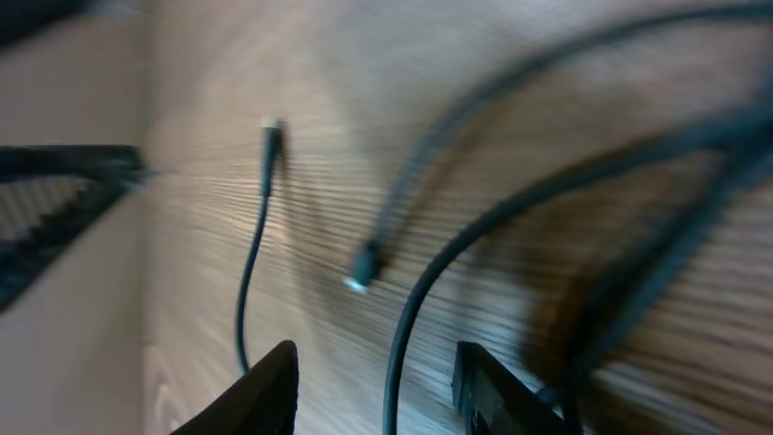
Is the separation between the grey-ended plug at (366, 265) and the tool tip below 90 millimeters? Yes
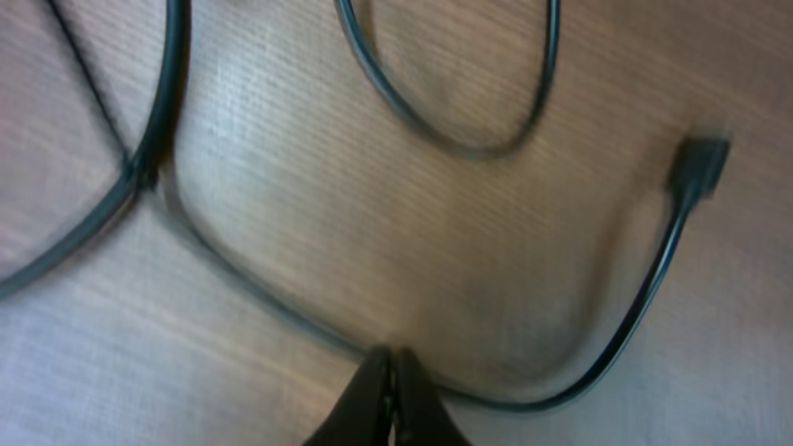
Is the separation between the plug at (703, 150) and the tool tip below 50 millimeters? No
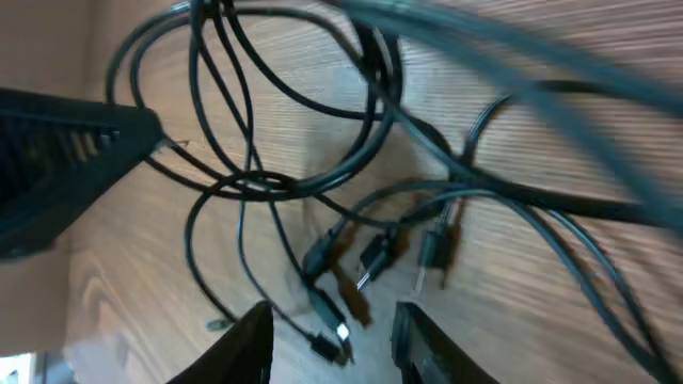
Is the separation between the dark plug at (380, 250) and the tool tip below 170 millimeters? Yes
